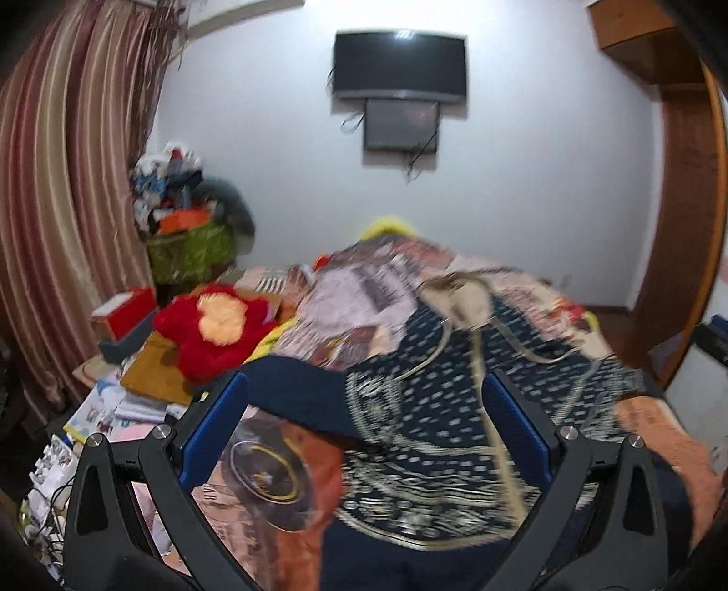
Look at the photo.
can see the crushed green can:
no
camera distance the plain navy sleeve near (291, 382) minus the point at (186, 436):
33.6cm
